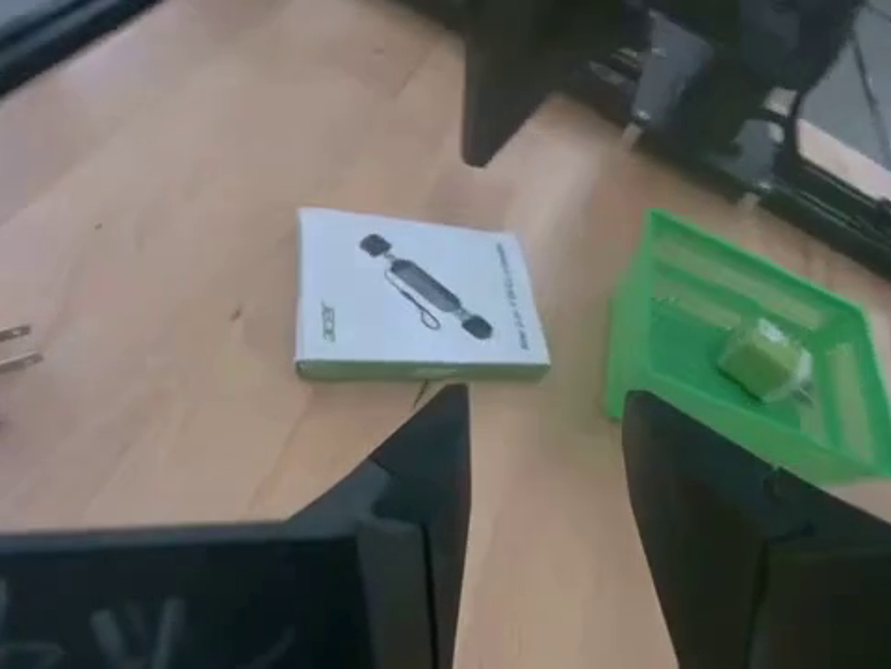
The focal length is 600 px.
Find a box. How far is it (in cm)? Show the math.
Location: (418, 305)
Edges: (299, 293), (531, 293)
Size in pixels = 531 - 299 = 232 px
Actual size ≈ 11.5 cm
Depth = focal length × actual size / size in pixels = 600 × 11.5 / 232 = 29.7 cm
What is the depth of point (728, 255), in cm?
33.3
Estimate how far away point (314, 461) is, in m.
0.239
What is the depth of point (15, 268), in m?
0.233
